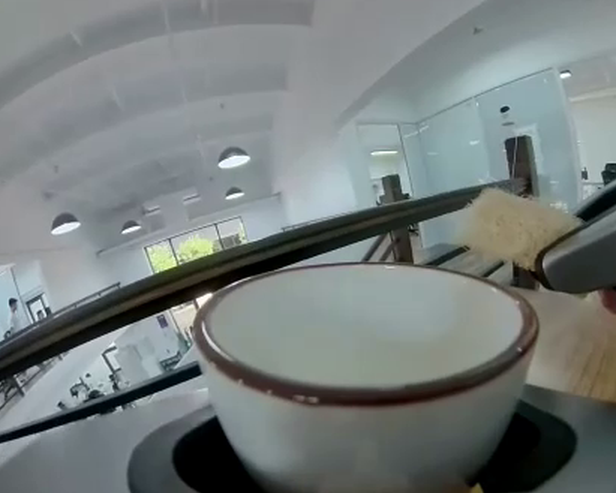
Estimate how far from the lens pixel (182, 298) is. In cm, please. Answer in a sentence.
The scene depth at pixel (182, 298) is 48.0 cm.
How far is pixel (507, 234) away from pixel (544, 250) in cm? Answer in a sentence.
distance from pixel (507, 234) to pixel (544, 250) is roughly 2.1 cm
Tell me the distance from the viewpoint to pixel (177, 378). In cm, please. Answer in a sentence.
The z-distance from the camera to pixel (177, 378) is 47.0 cm.
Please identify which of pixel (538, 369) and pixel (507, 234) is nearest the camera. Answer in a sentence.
Of pixel (507, 234) and pixel (538, 369), the one nearer the lens is pixel (507, 234).
